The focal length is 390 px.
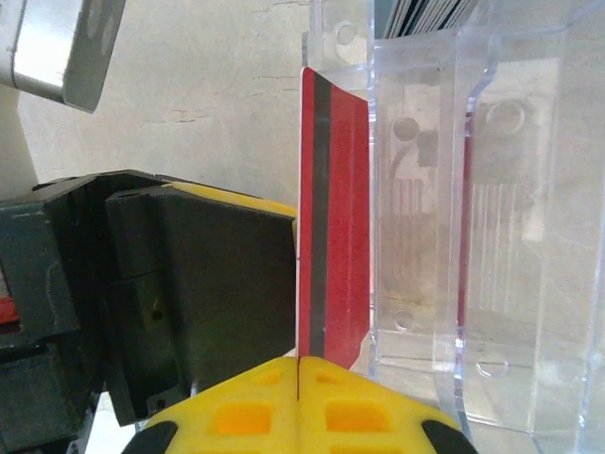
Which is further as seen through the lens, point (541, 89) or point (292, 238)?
point (541, 89)

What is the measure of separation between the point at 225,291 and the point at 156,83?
12.2cm

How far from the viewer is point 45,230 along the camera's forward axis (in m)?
0.069

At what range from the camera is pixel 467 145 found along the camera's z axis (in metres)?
0.136

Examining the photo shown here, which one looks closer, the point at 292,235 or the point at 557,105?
the point at 292,235

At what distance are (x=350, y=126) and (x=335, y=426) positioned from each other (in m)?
0.078

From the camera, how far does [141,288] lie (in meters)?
0.098

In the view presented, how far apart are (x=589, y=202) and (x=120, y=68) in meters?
0.199

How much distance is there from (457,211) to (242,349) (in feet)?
0.290

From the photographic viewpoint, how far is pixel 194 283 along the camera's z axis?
99 millimetres

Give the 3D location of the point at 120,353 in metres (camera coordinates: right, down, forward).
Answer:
(-0.048, 0.033, 0.100)

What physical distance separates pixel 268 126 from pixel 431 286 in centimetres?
9.1

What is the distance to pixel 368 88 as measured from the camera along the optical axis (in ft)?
0.454

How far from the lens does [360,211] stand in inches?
4.77

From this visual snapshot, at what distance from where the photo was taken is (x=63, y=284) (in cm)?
7.2

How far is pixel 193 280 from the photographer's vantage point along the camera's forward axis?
9.9cm

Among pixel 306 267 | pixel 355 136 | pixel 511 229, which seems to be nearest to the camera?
pixel 306 267

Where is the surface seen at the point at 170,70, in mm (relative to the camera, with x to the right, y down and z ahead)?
(-59, -71, 174)

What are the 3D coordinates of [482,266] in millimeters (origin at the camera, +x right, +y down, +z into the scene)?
(64, 14, 141)

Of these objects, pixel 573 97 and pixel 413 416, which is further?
pixel 573 97

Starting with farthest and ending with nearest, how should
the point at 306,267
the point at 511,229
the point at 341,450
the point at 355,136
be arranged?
the point at 511,229
the point at 355,136
the point at 306,267
the point at 341,450

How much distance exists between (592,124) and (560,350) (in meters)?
0.076

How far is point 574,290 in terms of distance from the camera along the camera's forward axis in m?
0.132
